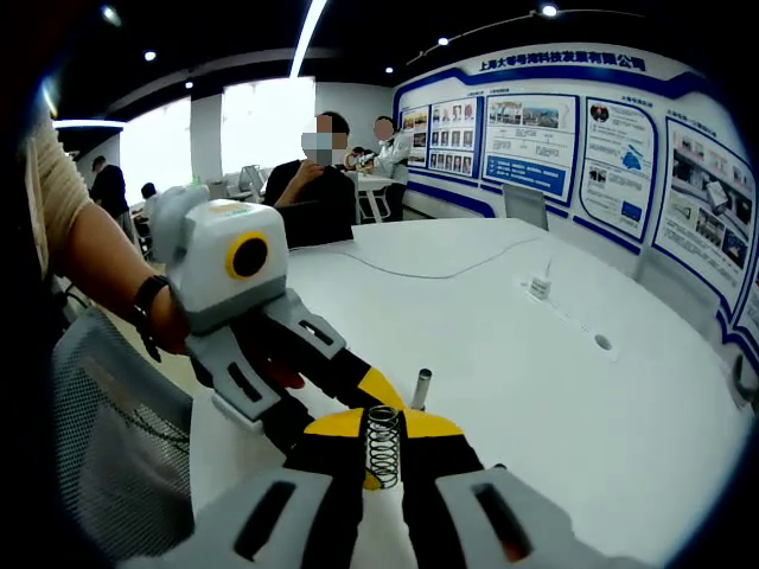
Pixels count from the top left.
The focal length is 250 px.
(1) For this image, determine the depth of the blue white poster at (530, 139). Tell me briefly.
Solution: Depth: 1.795 meters.
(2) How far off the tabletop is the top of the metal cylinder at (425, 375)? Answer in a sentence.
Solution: It reaches 0.057 meters.
